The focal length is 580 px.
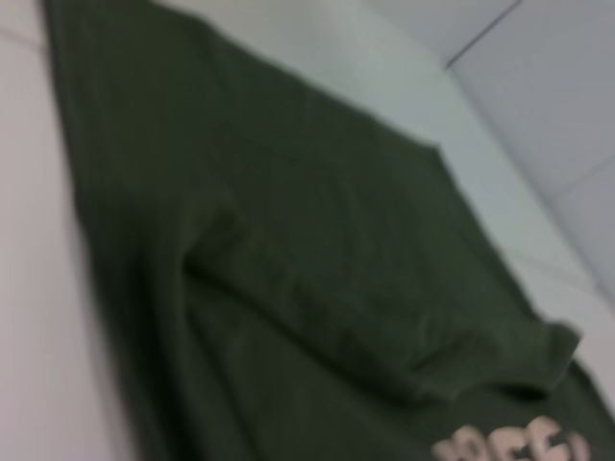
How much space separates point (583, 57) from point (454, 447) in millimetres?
903

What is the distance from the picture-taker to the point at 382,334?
15.00 inches

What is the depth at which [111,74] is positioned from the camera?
344 millimetres

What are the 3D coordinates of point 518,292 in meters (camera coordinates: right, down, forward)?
(0.229, 0.061, 0.620)

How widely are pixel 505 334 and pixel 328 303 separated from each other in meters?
0.232

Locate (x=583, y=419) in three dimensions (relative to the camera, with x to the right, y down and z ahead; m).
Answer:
(0.252, 0.165, 0.527)

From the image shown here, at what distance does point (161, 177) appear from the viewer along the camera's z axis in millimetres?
319

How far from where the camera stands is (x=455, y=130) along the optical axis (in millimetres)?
919

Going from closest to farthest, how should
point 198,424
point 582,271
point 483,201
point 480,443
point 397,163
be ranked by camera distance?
1. point 198,424
2. point 480,443
3. point 397,163
4. point 483,201
5. point 582,271

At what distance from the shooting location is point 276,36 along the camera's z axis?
1.970ft

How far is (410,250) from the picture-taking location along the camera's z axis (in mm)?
499

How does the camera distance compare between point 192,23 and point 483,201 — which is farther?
point 483,201

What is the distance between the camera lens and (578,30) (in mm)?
1050

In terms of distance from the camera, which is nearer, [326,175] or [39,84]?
[39,84]

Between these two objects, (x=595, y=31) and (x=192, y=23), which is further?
(x=595, y=31)

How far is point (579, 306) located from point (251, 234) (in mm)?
599

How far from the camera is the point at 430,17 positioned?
3.693ft

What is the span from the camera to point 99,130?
0.306 meters

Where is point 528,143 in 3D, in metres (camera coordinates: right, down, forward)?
(0.416, -0.167, 1.079)

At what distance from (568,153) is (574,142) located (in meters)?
0.020

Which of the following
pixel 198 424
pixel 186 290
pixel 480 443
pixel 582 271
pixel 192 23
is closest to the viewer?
pixel 198 424

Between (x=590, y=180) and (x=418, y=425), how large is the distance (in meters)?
0.792

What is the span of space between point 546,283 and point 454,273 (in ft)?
0.858
